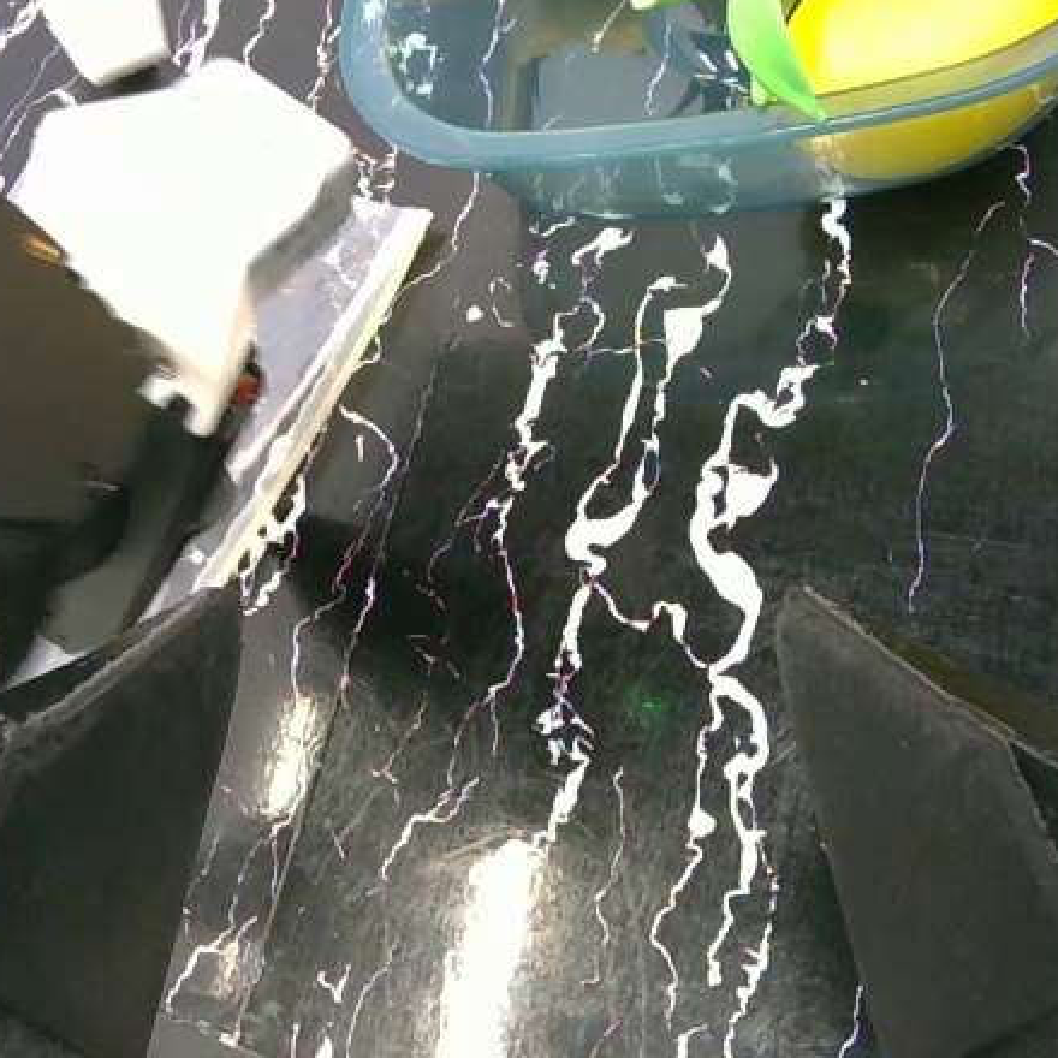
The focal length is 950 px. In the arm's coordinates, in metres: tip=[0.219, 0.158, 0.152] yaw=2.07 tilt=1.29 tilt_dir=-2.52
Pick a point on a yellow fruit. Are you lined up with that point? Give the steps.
Yellow fruit: pixel (929, 13)
Going straight down, the gripper lands at: (704, 733)
Offset right in the picture ~ 0.088 m
Offset up in the picture ~ 0.164 m
Picture right, in the arm's axes = (cos(yaw), sin(yaw)) = (cos(2.07), sin(2.07)) = (-0.479, 0.878)
Picture up, in the arm's axes = (-sin(yaw), cos(yaw)) = (-0.878, -0.479)
Move = offset right * picture right + offset up * picture up = 0.088 * (-0.479, 0.878) + 0.164 * (-0.878, -0.479) = (-0.186, -0.001) m
Goal = tip + move = (0.219, 0.158) + (-0.186, -0.001) = (0.033, 0.157) m
Length of the move = sqrt((-0.186)**2 + (-0.001)**2) = 0.186 m
Lined up (within 0.02 m)? 0.186 >= 0.02, so no
